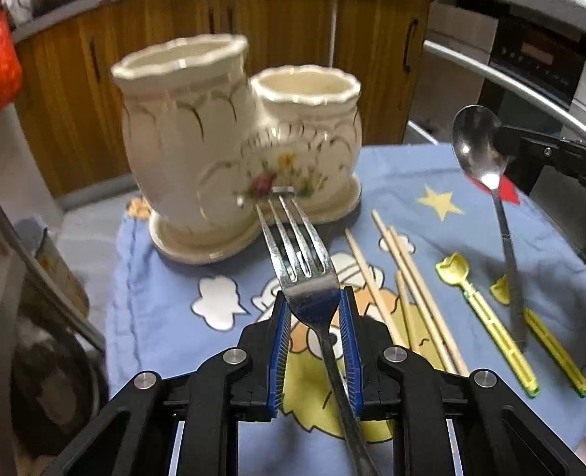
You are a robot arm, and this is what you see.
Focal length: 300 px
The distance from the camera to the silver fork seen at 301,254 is 5.2 inches.
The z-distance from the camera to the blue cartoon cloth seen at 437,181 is 11.9 inches.
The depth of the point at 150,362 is 6.6 inches.
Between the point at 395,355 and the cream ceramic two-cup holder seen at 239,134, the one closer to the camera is the point at 395,355.
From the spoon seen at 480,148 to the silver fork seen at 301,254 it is 5.3 inches.
